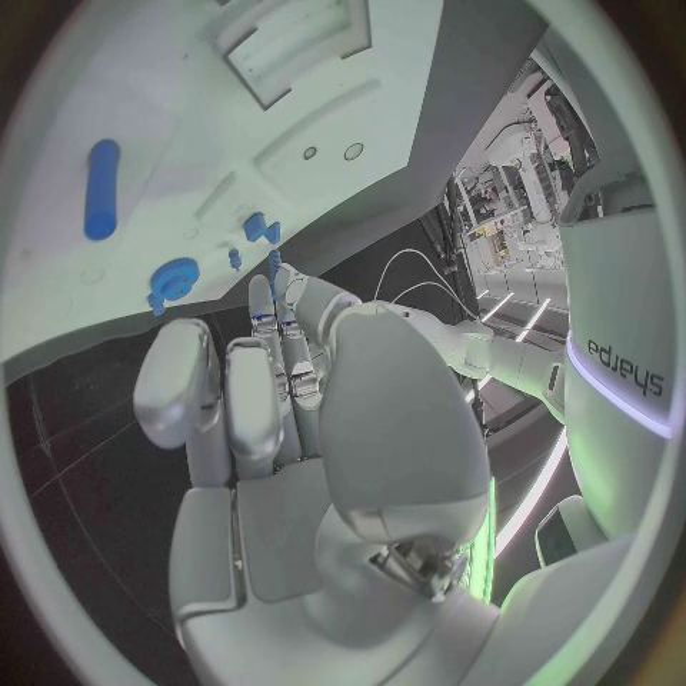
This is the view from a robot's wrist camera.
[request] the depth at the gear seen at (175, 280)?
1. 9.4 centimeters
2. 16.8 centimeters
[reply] 2
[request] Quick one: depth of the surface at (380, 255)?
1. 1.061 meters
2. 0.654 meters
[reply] 2
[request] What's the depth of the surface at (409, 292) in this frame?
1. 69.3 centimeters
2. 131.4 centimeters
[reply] 1
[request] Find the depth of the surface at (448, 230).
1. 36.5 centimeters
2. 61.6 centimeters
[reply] 2
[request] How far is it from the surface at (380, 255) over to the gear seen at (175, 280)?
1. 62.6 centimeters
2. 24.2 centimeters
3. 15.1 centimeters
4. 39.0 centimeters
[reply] 1
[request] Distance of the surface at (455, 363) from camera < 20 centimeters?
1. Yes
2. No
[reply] 2
